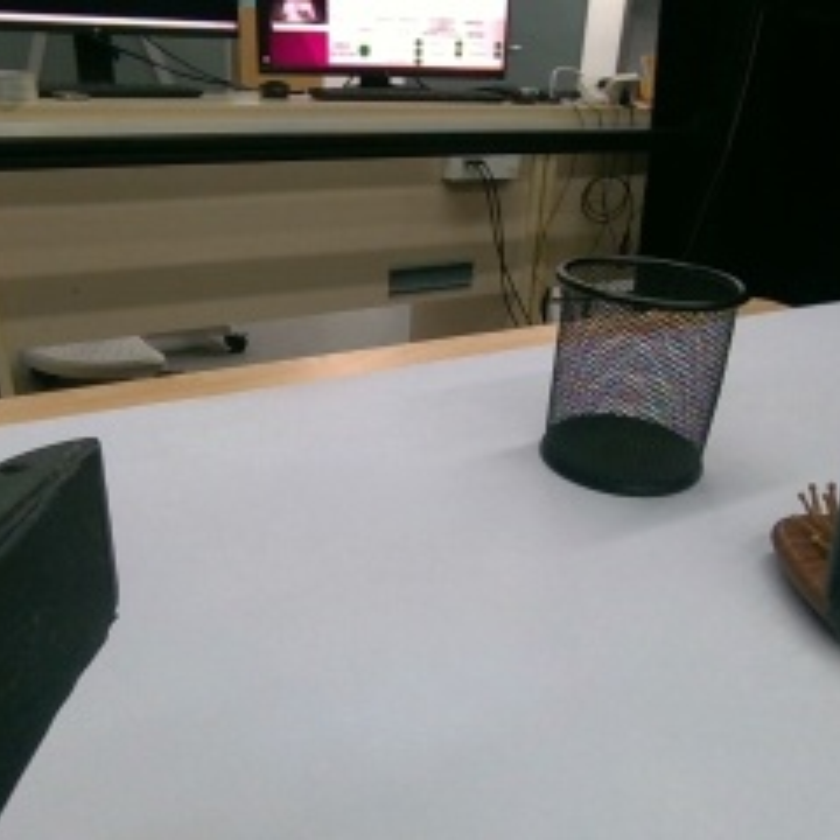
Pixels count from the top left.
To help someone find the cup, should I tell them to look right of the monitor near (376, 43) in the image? yes
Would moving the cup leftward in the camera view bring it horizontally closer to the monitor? yes
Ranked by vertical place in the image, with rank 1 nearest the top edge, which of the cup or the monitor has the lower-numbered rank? the monitor
